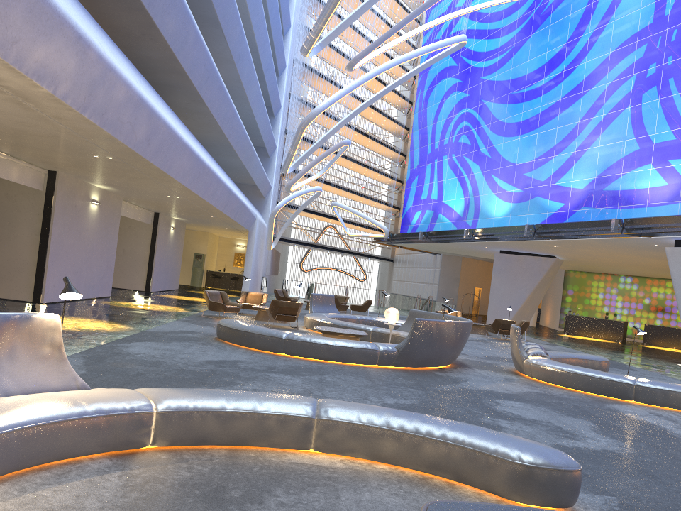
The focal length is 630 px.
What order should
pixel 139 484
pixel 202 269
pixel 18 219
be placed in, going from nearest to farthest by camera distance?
pixel 139 484
pixel 18 219
pixel 202 269

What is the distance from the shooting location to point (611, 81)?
83.5 feet

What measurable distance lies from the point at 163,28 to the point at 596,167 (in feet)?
62.3

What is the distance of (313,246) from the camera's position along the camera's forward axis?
162ft

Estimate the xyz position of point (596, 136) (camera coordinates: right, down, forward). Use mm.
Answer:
(10424, -4823, 25792)

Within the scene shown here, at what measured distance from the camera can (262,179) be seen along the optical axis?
113 feet

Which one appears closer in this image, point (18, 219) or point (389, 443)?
point (389, 443)

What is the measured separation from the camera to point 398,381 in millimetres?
10145

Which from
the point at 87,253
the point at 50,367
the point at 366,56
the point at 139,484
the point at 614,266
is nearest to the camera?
the point at 139,484

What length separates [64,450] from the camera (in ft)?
14.3

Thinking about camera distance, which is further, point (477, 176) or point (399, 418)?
point (477, 176)

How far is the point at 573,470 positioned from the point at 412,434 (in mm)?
1259

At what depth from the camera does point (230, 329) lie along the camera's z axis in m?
12.3

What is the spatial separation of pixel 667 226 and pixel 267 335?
15.5 metres

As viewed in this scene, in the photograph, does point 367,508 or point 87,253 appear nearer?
point 367,508

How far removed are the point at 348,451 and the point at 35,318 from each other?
278 centimetres

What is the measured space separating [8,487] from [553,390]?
31.1 ft

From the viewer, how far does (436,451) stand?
5069 mm

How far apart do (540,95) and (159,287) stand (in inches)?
777

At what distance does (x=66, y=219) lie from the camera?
17.0 m

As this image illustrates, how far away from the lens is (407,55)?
85.4ft

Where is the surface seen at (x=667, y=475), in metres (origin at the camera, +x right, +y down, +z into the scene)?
(3.21, 2.17, 6.15)

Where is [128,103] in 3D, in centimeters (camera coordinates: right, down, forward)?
(-347, -248, 1030)
